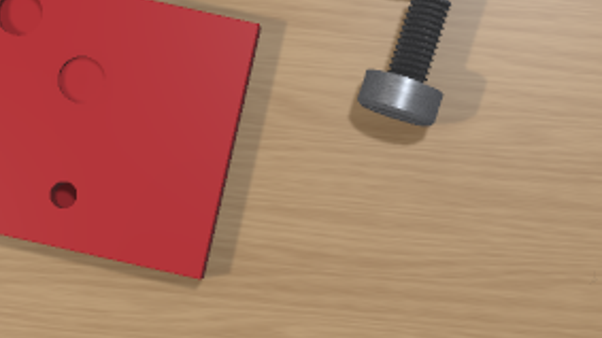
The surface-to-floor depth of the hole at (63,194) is 14 millimeters.
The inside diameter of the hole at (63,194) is 13 millimeters.
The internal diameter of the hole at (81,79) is 22 millimeters.
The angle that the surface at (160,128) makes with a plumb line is 90°.
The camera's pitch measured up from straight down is 3°.
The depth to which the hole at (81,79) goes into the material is 3 millimeters.
